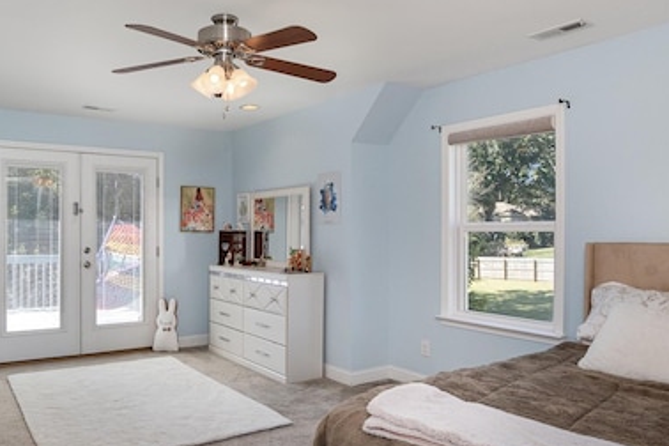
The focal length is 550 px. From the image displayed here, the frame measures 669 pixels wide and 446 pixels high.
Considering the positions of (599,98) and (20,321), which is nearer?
(599,98)

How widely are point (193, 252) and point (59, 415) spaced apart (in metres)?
2.71

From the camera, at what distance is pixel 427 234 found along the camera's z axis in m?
4.54

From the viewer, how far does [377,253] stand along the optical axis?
4795mm

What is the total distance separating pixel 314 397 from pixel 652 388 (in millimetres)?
2369

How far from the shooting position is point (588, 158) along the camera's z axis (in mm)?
3645

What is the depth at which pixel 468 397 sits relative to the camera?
7.23 feet

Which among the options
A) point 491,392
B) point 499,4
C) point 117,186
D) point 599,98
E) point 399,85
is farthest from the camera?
point 117,186

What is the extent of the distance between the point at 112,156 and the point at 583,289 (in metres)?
4.35

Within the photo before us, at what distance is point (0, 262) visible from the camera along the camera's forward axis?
4.80 meters

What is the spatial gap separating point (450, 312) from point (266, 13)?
267 cm

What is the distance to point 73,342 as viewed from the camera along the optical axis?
5.21 m

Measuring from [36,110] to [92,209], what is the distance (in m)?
1.09

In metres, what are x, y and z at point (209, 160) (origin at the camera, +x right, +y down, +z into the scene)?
(-1.43, -0.71, 6.14)

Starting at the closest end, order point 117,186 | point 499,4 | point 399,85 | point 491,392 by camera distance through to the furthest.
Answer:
1. point 491,392
2. point 499,4
3. point 399,85
4. point 117,186

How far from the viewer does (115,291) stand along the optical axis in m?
5.51

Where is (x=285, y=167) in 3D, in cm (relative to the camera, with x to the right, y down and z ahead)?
(-50, -54, 541)

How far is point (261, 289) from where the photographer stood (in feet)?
16.3

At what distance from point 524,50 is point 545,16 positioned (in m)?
0.56

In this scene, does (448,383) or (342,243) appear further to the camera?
(342,243)

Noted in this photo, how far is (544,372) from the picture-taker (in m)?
2.67

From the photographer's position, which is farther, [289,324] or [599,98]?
[289,324]

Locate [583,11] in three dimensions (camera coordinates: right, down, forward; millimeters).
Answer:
(1243, -1081, 3066)
